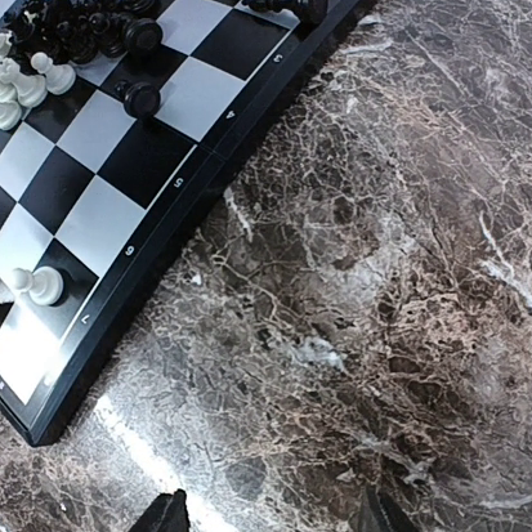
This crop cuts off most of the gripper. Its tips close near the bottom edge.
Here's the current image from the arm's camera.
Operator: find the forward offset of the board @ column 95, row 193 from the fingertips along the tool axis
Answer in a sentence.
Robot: Along the tool axis, the board @ column 95, row 193 sits beyond the tool tip by 10.7 centimeters.
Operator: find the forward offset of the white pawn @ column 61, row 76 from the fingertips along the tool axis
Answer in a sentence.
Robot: Along the tool axis, the white pawn @ column 61, row 76 sits beyond the tool tip by 13.8 centimeters.
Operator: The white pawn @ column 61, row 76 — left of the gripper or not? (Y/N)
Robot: Y
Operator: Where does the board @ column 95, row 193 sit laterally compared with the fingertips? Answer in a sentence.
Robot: In the left-right direction, the board @ column 95, row 193 is displaced from the claw by 7.3 centimeters left.
